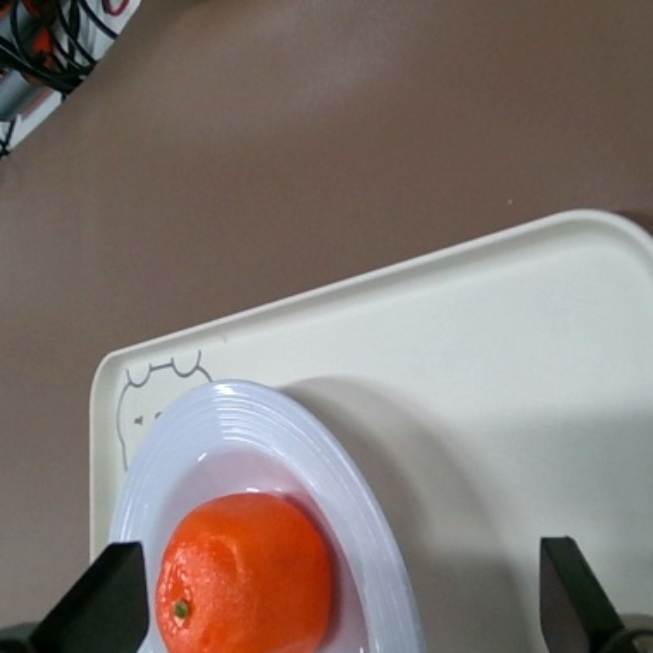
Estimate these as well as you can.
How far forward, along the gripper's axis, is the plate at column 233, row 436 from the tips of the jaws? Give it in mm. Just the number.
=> 145
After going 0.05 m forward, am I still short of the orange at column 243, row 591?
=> yes
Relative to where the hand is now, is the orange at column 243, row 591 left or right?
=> left
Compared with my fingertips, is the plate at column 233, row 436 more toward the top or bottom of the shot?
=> top
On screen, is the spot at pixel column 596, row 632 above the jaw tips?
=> no
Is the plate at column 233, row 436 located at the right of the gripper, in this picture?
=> no
